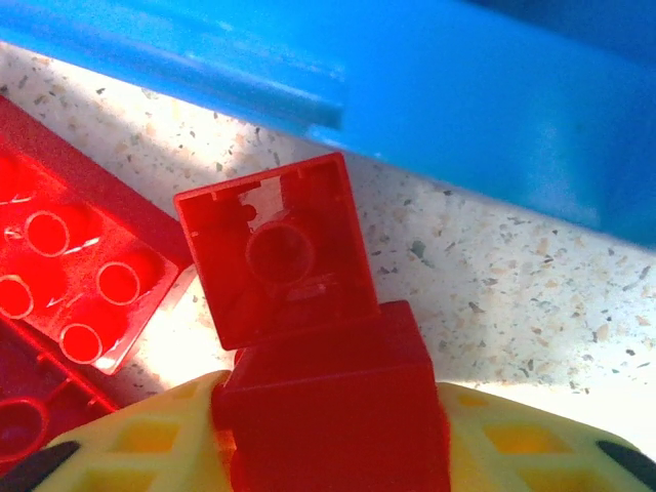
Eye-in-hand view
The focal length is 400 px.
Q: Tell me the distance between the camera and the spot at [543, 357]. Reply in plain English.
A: Close to 10.0 cm.
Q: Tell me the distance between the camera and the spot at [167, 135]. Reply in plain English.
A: Close to 9.3 cm.
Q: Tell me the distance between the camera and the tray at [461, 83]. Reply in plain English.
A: Close to 3.6 cm.
